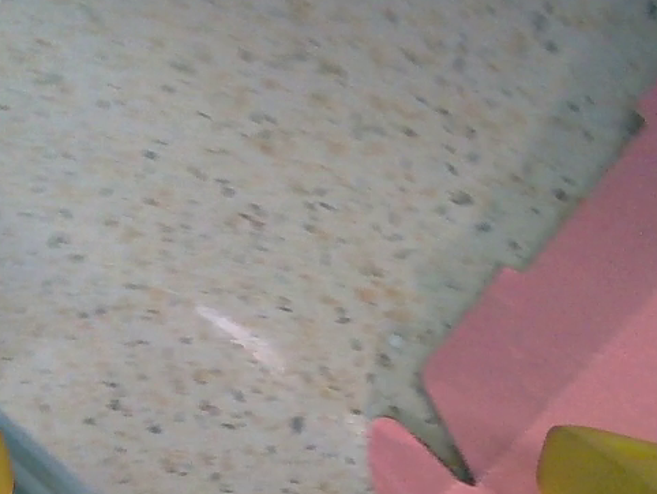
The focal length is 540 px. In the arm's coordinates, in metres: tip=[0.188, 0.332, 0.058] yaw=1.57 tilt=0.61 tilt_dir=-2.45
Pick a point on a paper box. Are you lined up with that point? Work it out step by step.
Paper box: pixel (590, 362)
Spot straight below the gripper: (350, 389)
Offset right in the image ~ 0.055 m
Offset up in the image ~ 0.010 m
Image right, in the arm's axes = (cos(yaw), sin(yaw)) = (cos(1.57), sin(1.57)) = (0.001, 1.000)
Image up, in the arm's axes = (-sin(yaw), cos(yaw)) = (-1.000, 0.001)
Move = offset right * image right + offset up * image up = 0.055 * (0.001, 1.000) + 0.010 * (-1.000, 0.001) = (-0.010, 0.055) m
Goal = tip + move = (0.188, 0.332) + (-0.010, 0.055) = (0.178, 0.387) m
Distance to move = sqrt((-0.010)**2 + 0.055**2) = 0.056 m
Lined up (within 0.02 m)? 0.056 >= 0.02, so no
